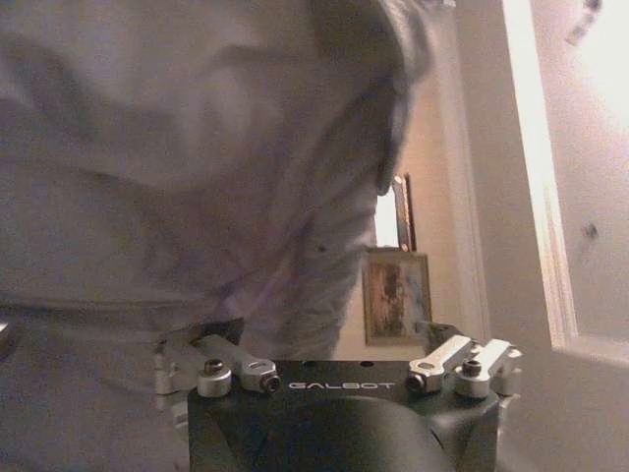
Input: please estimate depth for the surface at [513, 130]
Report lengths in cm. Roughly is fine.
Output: Close to 297 centimeters.
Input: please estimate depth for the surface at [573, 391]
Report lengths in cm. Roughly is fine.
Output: Close to 242 centimeters.
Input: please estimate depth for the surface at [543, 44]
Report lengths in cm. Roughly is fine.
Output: Close to 270 centimeters.
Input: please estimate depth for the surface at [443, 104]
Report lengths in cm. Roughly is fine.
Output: Close to 392 centimeters.
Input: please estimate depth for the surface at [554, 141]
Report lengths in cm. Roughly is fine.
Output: Close to 264 centimeters.
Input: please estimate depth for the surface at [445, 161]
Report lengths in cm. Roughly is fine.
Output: Close to 383 centimeters.
